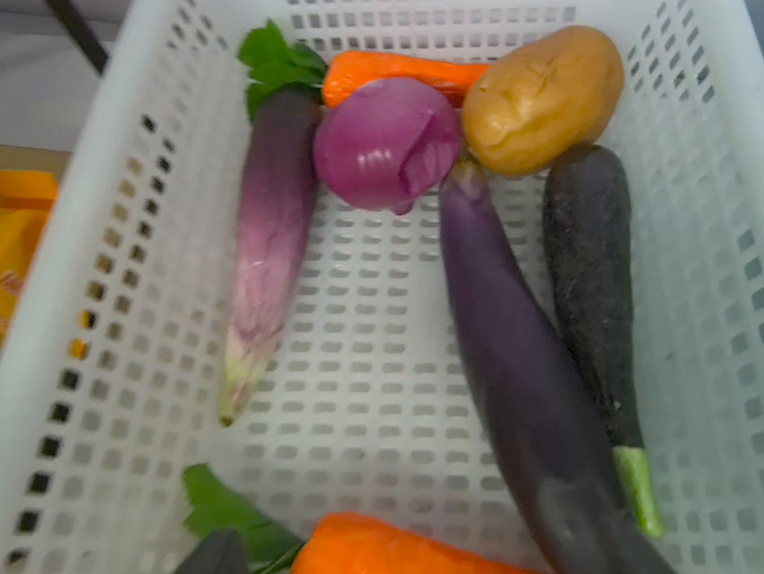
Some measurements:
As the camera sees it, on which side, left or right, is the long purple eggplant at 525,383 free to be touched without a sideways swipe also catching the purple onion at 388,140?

right

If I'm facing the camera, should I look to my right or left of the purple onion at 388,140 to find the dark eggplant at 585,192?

left

